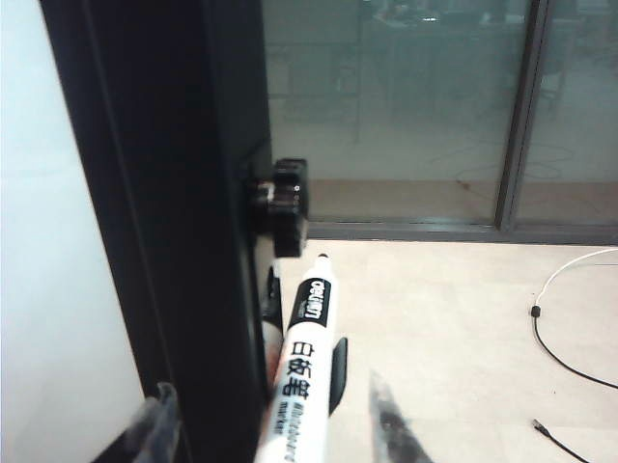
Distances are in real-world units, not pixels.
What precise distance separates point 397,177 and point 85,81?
175.3 cm

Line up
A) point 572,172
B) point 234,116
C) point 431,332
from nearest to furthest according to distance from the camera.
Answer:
point 234,116
point 431,332
point 572,172

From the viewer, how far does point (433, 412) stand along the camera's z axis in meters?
1.110

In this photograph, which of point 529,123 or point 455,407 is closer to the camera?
point 455,407

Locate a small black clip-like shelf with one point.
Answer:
(339, 374)

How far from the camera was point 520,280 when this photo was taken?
1.642m

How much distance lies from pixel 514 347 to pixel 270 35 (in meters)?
1.305

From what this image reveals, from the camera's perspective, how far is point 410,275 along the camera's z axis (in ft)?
5.488

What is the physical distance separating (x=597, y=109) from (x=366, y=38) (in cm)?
88.1

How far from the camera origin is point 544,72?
1.556m

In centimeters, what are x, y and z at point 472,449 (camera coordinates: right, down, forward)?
(36.4, 50.4, 101.6)

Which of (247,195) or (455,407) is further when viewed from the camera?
(455,407)

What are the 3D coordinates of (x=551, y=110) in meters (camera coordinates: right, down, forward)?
(0.868, -0.439, 1.615)

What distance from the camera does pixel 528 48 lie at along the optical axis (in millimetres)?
1513

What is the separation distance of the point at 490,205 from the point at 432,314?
617mm

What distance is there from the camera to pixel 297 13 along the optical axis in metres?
1.519

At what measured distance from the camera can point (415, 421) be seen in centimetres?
108.7

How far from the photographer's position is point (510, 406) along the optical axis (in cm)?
112.0
